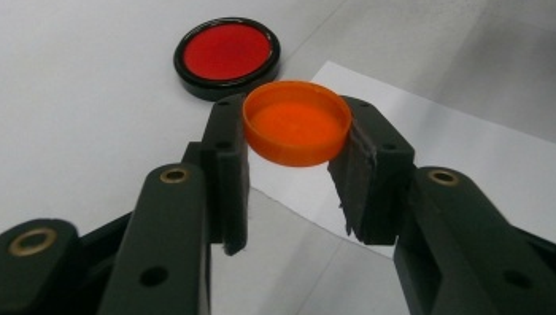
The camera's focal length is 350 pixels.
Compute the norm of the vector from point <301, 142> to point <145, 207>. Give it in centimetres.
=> 3.4 centimetres
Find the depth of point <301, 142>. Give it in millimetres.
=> 75 millimetres
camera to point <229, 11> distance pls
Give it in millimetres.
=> 265 millimetres
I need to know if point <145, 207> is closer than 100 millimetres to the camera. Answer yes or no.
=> yes
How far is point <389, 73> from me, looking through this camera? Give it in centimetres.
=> 22.0 centimetres
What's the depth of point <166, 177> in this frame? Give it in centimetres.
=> 7.4 centimetres
